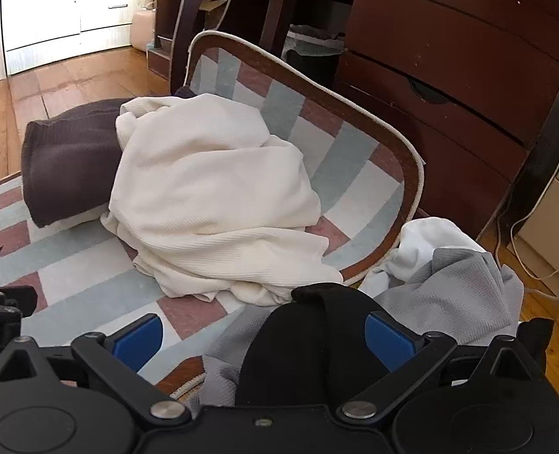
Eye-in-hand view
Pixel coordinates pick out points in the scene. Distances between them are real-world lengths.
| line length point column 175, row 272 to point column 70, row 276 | 16.2 centimetres |
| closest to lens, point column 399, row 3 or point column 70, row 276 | point column 70, row 276 |
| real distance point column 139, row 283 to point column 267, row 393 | 22.7 centimetres |
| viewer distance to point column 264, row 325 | 34.9 centimetres |
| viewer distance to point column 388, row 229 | 51.2 centimetres |
